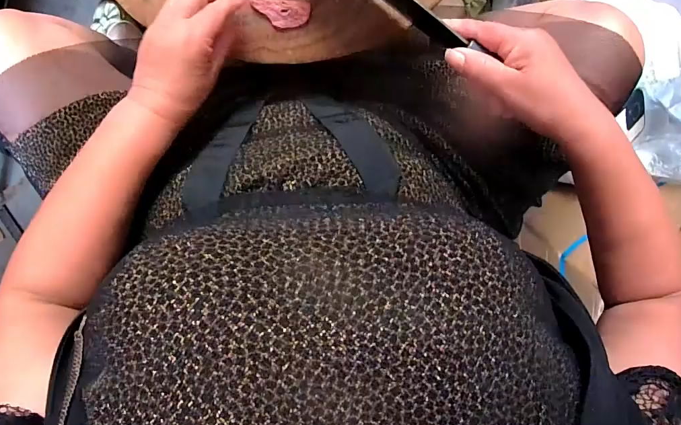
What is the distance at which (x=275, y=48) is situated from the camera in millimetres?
388

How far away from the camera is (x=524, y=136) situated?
39.4 cm

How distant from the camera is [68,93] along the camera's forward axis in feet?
1.053

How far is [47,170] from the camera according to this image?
0.322 m

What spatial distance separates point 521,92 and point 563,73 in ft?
0.123

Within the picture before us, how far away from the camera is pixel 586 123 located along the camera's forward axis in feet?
0.857

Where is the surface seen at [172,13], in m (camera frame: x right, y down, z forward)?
(-0.138, -0.163, 0.293)

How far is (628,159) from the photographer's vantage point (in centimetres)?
25.9

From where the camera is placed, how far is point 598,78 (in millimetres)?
343

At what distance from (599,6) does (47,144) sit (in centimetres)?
60.4

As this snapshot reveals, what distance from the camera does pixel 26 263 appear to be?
0.257 metres

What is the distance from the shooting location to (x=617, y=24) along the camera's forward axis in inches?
13.22

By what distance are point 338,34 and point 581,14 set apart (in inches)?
10.90

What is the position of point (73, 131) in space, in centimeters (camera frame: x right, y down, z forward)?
(-24.5, -6.6, 31.8)

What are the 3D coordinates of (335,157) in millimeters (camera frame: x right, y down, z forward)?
(-4, -42, 315)
